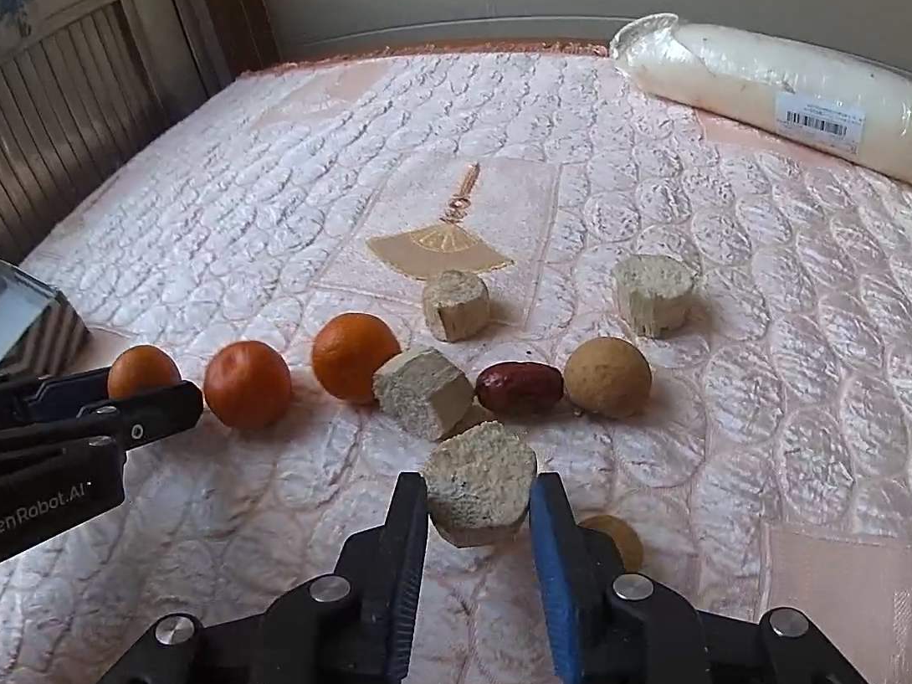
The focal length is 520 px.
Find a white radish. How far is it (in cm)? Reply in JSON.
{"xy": [838, 102], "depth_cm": 22.7}
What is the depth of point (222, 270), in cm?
26.0
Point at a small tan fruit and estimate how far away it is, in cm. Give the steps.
Position in the image: (606, 374)
Endpoints: (566, 365), (650, 386)
Apparent span = sqrt((650 - 566)^2 + (386 - 365)^2) = 87 px
Physical span: about 2.8 cm
Depth = focal length * physical span / apparent span = 520 * 2.8 / 87 = 16.7 cm
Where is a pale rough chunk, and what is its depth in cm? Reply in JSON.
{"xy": [480, 473], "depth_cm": 12.3}
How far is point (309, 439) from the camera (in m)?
0.181
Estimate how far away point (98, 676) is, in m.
0.121
